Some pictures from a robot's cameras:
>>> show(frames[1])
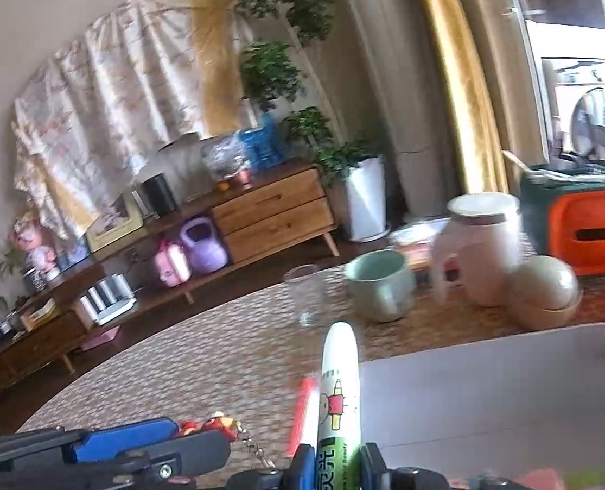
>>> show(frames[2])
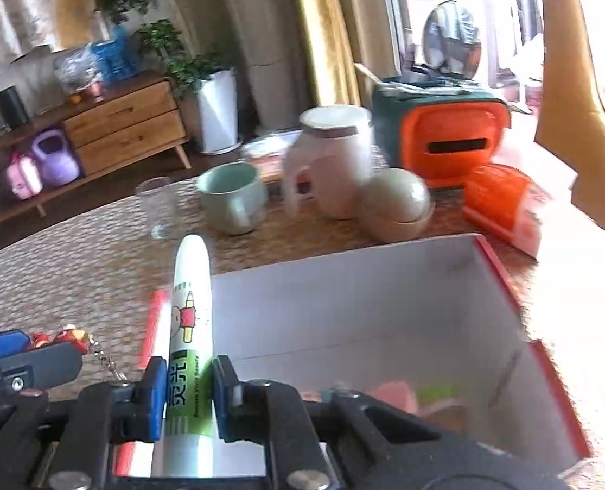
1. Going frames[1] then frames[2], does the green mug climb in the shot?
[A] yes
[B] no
A
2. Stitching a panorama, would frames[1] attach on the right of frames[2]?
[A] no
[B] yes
A
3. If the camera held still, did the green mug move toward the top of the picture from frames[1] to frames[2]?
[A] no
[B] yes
B
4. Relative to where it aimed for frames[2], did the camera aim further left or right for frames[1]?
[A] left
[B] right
A
